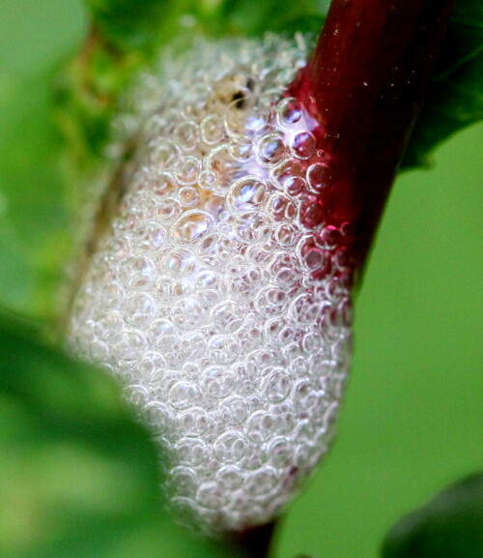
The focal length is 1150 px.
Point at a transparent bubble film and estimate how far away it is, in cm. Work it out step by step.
Location: (223, 283)
Endpoints: (215, 44), (231, 527)
Apparent size = sqrt((231 - 215)**2 + (527 - 44)**2) = 483 px
Physical size ~ 1.7 cm
Depth = focal length * physical size / apparent size = 1150 * 1.7 / 483 = 4.0 cm
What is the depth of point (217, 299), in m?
0.040
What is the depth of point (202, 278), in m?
0.040
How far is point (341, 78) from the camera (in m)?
0.035
